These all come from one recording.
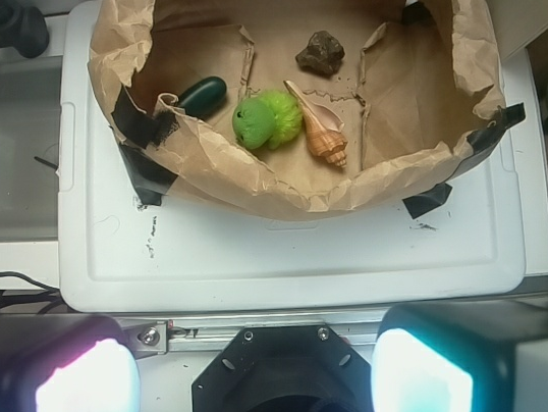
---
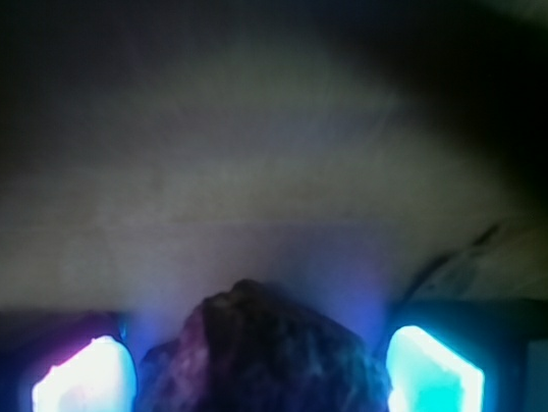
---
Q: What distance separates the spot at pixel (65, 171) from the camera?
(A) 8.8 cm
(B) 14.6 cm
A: A
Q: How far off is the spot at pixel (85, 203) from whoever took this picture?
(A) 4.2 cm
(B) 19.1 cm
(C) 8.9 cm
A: C
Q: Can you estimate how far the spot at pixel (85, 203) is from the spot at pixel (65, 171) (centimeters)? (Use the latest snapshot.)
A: 1.0 cm.
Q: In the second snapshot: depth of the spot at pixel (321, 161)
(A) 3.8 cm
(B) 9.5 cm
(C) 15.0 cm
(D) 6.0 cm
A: B
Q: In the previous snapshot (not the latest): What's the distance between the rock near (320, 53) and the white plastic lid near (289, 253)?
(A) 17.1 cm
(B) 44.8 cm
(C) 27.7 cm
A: A
